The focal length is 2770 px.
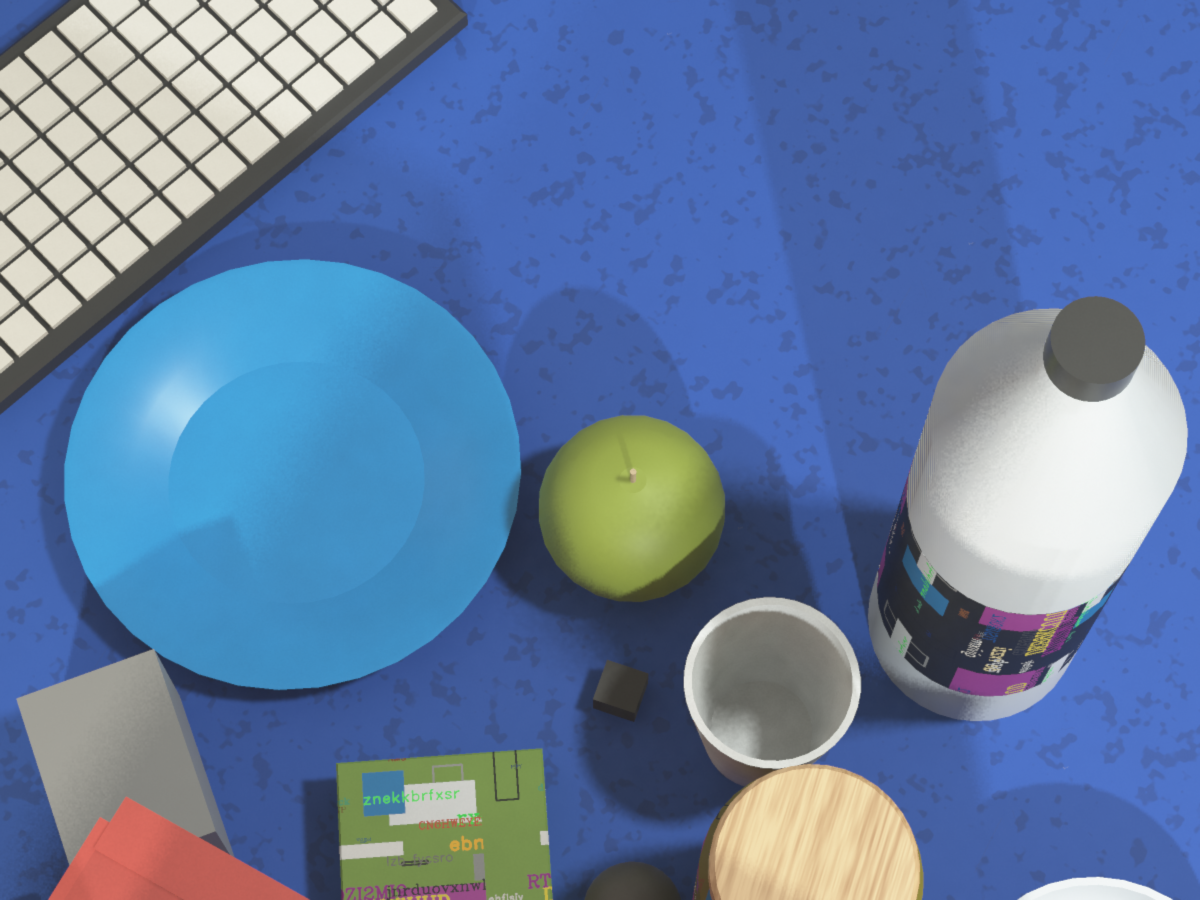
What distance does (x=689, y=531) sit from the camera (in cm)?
111.6

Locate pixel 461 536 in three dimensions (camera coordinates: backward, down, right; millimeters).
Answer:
(-1165, 36, -58)

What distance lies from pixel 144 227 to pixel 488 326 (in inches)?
6.16

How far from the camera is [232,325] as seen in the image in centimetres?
119.9

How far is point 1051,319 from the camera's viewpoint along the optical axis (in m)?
0.93

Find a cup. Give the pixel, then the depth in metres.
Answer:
(770, 687), 1.152 metres

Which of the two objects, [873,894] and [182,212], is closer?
[873,894]

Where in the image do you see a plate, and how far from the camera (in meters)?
[292, 474], 1.184 meters

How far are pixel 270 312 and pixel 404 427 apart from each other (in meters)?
0.08

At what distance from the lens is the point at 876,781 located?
3.748 feet

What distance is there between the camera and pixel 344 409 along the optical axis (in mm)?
1194

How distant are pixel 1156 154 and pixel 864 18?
0.15 metres

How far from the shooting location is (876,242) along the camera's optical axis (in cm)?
122.6

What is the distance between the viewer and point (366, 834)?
1107 millimetres

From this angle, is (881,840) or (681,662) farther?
(681,662)

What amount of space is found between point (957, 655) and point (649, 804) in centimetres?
15.1

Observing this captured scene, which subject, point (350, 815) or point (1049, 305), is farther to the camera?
point (1049, 305)

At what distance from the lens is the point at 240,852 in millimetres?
1132

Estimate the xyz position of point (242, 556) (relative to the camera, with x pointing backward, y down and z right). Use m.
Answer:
(-1.171, 0.045, -0.151)
